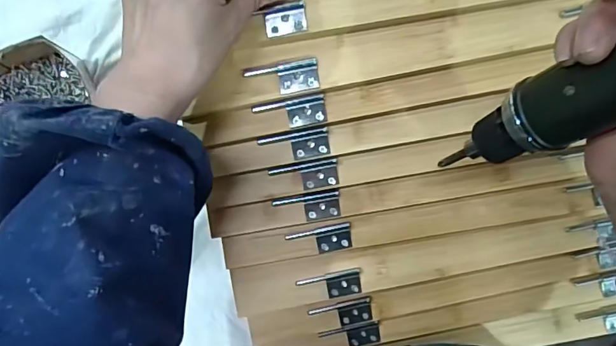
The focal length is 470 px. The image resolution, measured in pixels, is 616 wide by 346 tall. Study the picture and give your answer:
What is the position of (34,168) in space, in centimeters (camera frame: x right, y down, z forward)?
(-15.6, -0.2, 27.0)

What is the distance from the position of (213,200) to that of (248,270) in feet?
0.241

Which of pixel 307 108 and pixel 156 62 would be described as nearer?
pixel 156 62

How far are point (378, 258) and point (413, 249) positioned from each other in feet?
0.107

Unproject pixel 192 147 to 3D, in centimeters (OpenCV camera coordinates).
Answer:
(-7.2, -1.6, 29.3)

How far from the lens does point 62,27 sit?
1.581ft

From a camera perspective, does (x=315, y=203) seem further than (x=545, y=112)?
Yes

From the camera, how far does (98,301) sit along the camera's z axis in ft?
0.836

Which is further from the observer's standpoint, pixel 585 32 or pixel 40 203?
pixel 40 203

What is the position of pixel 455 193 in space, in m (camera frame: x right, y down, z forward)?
(0.127, 0.018, 0.409)

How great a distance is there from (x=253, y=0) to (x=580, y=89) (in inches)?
8.14

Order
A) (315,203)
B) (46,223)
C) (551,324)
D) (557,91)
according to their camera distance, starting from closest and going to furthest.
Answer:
1. (557,91)
2. (46,223)
3. (315,203)
4. (551,324)

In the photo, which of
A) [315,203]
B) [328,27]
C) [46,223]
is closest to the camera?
[46,223]

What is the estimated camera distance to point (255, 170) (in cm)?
39.1

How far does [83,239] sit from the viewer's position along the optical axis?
25.7 centimetres

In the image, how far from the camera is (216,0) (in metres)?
0.284

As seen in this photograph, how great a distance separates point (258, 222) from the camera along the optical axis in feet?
1.337

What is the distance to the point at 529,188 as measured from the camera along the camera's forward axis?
41.3 cm

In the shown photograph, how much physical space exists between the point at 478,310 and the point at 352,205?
169 mm

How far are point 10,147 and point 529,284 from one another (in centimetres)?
43.2

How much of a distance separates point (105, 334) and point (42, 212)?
76 mm

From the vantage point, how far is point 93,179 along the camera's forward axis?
0.267 m

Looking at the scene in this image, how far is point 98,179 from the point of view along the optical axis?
268 millimetres
